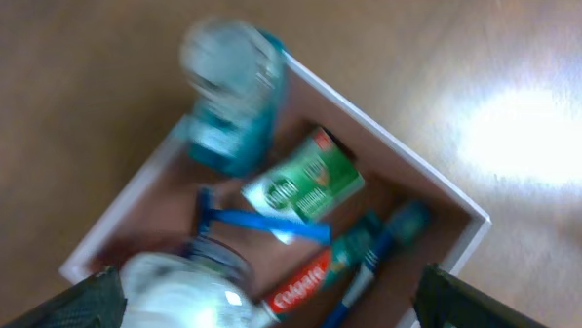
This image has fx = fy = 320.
**if the hand moves 2.7 inches straight ahead, does it still fall short of the toothpaste tube at pixel <343, 254>**
Yep

**move needed by the fingertips to reach the mouthwash bottle, gripper frame
No need to be exact. Say it as you would aloud.**
Left: one inch; up: two inches; forward: two inches

**What is the depth value of the blue-and-white toothbrush? No need to be exact. Say it as you would aloud.**
Eleven inches

